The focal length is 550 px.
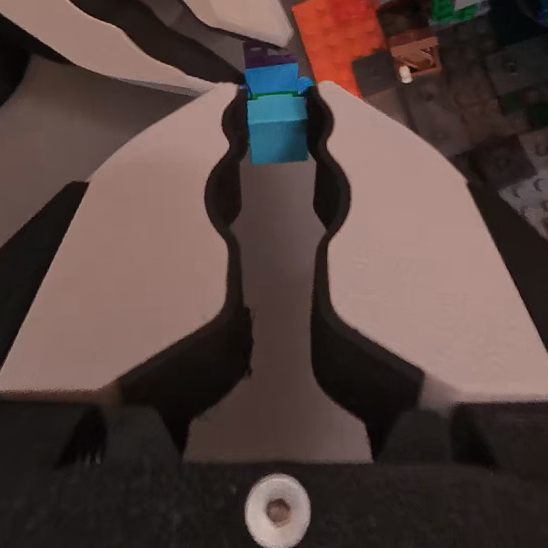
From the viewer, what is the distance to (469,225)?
87mm

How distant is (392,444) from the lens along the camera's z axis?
0.212 ft

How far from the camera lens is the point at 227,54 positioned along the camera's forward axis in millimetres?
223

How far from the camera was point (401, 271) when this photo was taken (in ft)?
0.264

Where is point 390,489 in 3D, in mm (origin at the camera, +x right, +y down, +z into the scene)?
(11, 18, 58)

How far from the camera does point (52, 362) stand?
71 millimetres

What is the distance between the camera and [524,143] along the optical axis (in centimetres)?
19.7

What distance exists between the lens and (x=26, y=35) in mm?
158

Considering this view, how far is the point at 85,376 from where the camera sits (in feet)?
0.231

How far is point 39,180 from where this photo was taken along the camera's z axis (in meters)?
0.259
